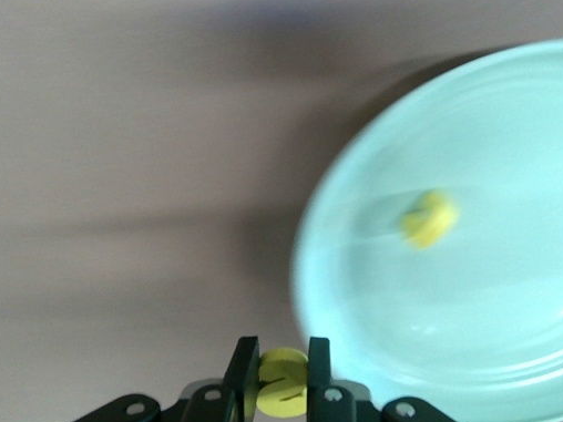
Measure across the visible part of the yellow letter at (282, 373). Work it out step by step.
Real size ≈ 2.5 cm
Endpoints: (281, 418), (283, 348)
Size in pixels = √((283 − 281)² + (418 − 348)²) = 70 px
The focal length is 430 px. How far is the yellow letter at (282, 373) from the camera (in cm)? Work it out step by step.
Depth = focal length × real size / size in pixels = 430 × 2.5 / 70 = 15.4 cm
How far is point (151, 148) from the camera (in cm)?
18.8
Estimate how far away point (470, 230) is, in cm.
20.1
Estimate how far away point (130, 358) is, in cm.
24.2
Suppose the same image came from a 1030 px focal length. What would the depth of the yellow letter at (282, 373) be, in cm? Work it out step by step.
Depth = focal length × real size / size in pixels = 1030 × 2.5 / 70 = 36.8 cm
